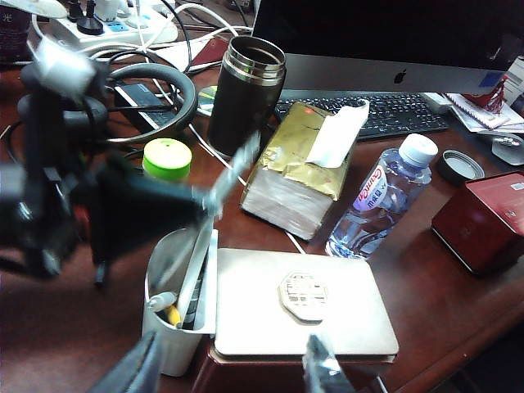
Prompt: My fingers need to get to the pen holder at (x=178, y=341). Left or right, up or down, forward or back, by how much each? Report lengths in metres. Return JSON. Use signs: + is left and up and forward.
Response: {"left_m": 0.059, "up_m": -0.156, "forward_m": 0.116}

